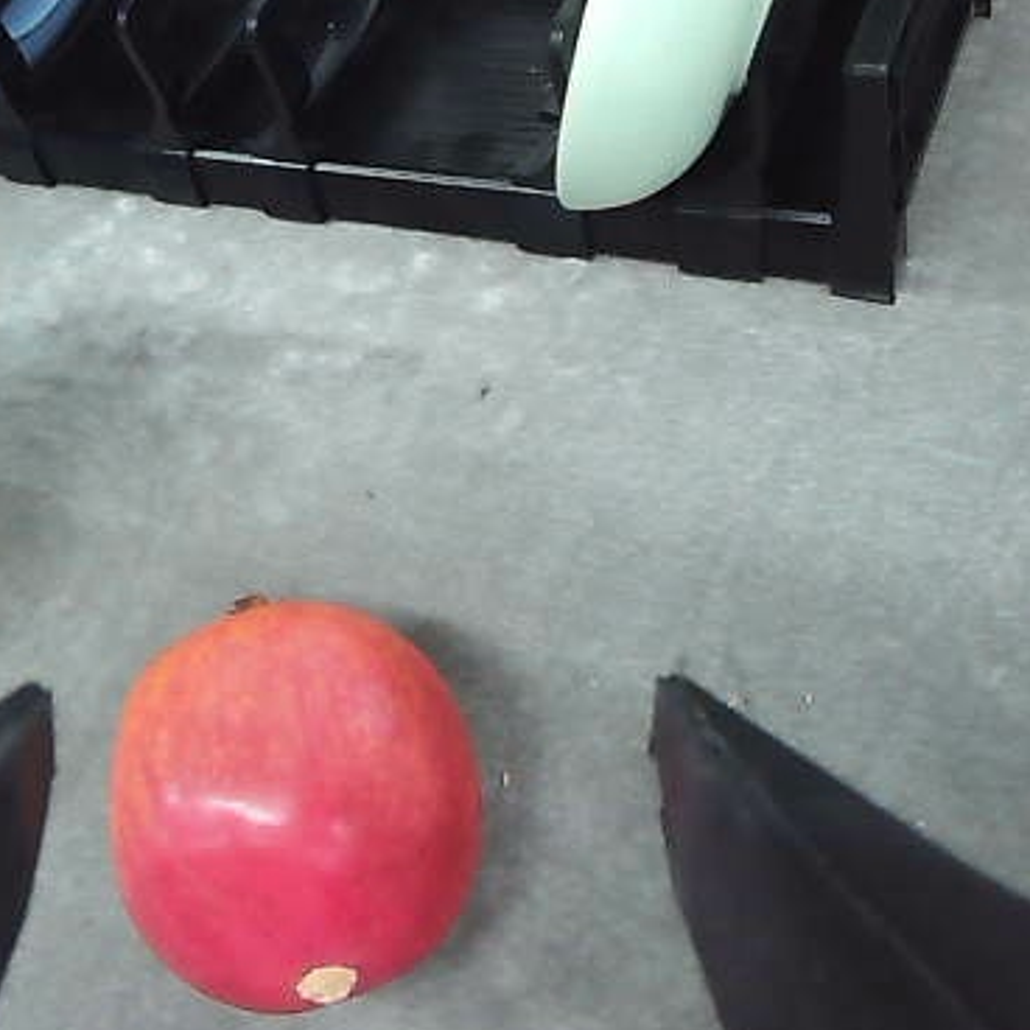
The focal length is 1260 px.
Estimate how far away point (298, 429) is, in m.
0.365
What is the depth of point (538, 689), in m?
0.297
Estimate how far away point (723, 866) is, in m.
0.105
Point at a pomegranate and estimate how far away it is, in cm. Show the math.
Pixel: (298, 771)
Opposite edges: (296, 603), (296, 1009)
Size in the image = 1009 - 603 = 406 px
Real size ≈ 7.6 cm
Depth = focal length · real size / size in the image = 1260 · 7.6 / 406 = 23.6 cm
